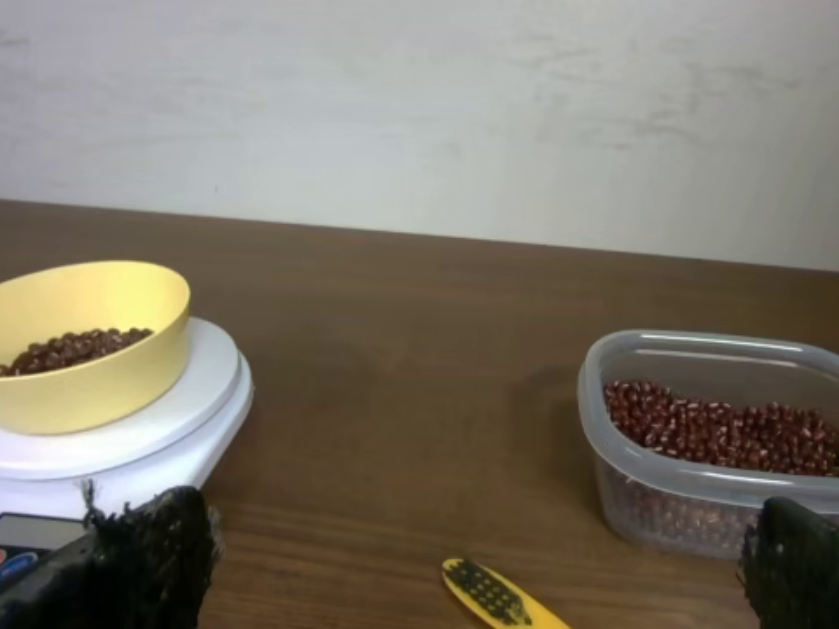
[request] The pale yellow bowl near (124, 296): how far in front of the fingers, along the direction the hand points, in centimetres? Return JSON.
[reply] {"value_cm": 25.3}
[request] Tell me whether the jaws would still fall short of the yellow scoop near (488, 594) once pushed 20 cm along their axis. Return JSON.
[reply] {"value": false}
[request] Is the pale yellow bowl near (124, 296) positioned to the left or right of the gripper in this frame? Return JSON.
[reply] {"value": "left"}
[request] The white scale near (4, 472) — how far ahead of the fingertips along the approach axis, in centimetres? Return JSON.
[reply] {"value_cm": 14.3}
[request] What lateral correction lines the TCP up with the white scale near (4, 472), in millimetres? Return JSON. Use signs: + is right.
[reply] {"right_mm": -236}
